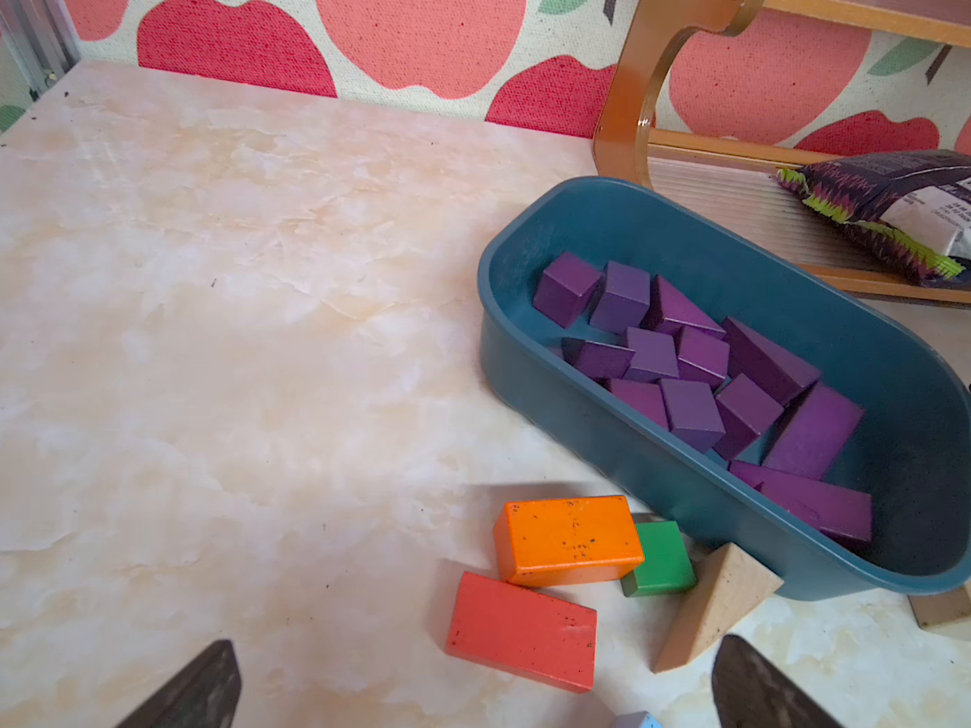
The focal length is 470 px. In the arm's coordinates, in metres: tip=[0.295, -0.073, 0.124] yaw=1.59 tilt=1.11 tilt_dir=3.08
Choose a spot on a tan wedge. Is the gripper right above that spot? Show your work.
Tan wedge: pixel (712, 614)
Where the gripper would land: (427, 709)
Offset right in the image ≈ 0.114 m
Offset up in the image ≈ 0.030 m
Image right, in the arm's axes = (cos(yaw), sin(yaw)) = (cos(1.59), sin(1.59)) = (-0.019, 1.000)
Image up, in the arm's axes = (-sin(yaw), cos(yaw)) = (-1.000, -0.019)
Move = offset right × image right + offset up × image up = 0.114 × (-0.019, 1.000) + 0.030 × (-1.000, -0.019) = (-0.032, 0.113) m
Goal = tip + move = (0.295, -0.073) + (-0.032, 0.113) = (0.263, 0.040) m
Length of the move = √((-0.032)² + 0.113²) = 0.117 m
Lined up (within 0.02 m)? 0.117 ≥ 0.02, so no
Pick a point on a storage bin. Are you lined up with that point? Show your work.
Storage bin: pixel (605, 433)
Where the gripper would land: (427, 709)
Offset right in the image ≈ 0.074 m
Offset up in the image ≈ 0.100 m
Image right, in the arm's axes = (cos(yaw), sin(yaw)) = (cos(1.59), sin(1.59)) = (-0.019, 1.000)
Image up, in the arm's axes = (-sin(yaw), cos(yaw)) = (-1.000, -0.019)
Move = offset right × image right + offset up × image up = 0.074 × (-0.019, 1.000) + 0.100 × (-1.000, -0.019) = (-0.101, 0.072) m
Goal = tip + move = (0.295, -0.073) + (-0.101, 0.072) = (0.194, -0.001) m
Length of the move = √((-0.101)² + 0.072²) = 0.124 m
Lined up (within 0.02 m)? 0.124 ≥ 0.02, so no
